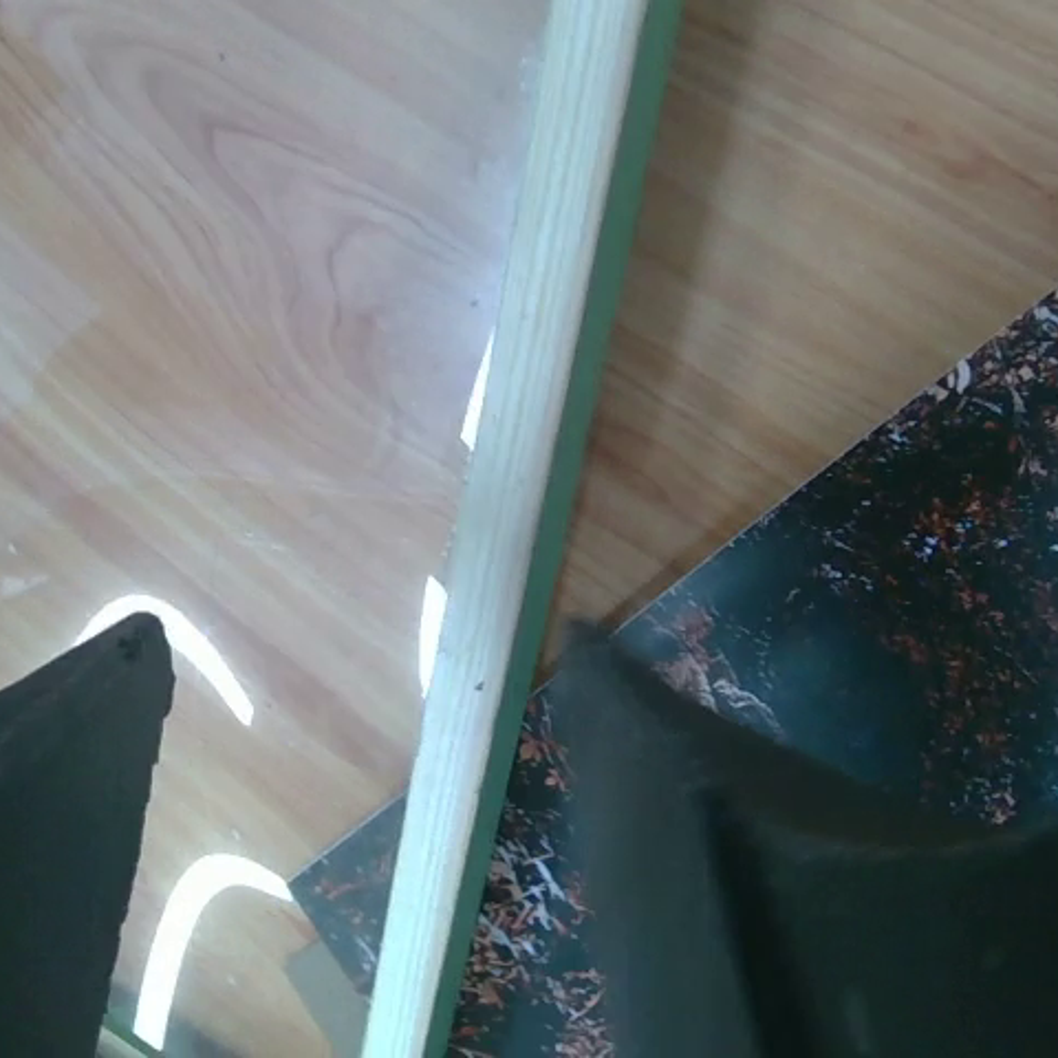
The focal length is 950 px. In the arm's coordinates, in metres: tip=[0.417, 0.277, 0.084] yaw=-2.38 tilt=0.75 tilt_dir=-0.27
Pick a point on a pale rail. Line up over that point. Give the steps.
Pale rail: at (527, 375)
Where the gripper would land: (457, 566)
Error right in the image ≈ 0.013 m
Error up in the image ≈ 0.038 m
Image right, in the arm's axes = (cos(yaw), sin(yaw)) = (cos(-2.38), sin(-2.38)) = (-0.724, -0.690)
Image up, in the arm's axes = (-sin(yaw), cos(yaw)) = (0.690, -0.724)
Move = error right * image right + error up * image up = 0.013 * (-0.724, -0.690) + 0.038 * (0.690, -0.724) = (0.017, -0.036) m
New position = tip + move = (0.417, 0.277) + (0.017, -0.036) = (0.434, 0.241) m
Distance to move = sqrt(0.017^2 + (-0.036)^2) = 0.040 m
Lined up before the move (within 0.02 m)? 0.040 >= 0.02, so no
